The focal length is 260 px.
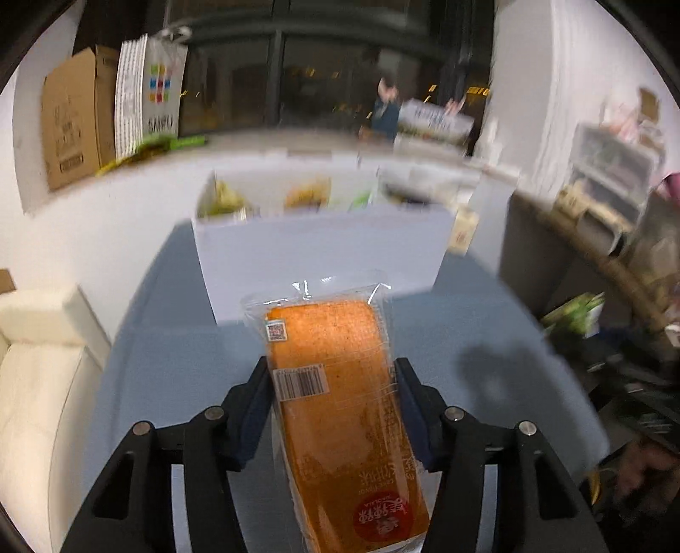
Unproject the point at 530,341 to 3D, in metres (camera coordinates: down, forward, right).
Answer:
(0.066, 0.288, 0.274)

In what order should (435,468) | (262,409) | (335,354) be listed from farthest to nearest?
(335,354) → (262,409) → (435,468)

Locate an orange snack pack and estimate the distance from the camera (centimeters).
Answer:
(340, 408), 10.5 centimeters

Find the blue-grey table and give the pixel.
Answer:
[467, 374]

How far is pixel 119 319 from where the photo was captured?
22.72 inches

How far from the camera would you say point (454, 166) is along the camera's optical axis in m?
0.562

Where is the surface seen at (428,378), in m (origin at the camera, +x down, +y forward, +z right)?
(0.083, 0.239, 0.093)

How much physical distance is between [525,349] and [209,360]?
38.0cm

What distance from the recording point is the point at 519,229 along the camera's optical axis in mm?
661

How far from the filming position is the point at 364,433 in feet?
0.327

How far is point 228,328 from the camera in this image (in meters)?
0.263

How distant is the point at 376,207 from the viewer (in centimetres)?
24.6

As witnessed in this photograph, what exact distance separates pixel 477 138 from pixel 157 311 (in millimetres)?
1061

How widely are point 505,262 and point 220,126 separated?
114.7 centimetres

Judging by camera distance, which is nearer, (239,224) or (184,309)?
(239,224)

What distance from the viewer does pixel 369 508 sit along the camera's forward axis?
79mm

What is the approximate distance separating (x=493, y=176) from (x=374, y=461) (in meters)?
0.763

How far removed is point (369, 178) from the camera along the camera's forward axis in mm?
425

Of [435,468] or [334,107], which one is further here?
[334,107]
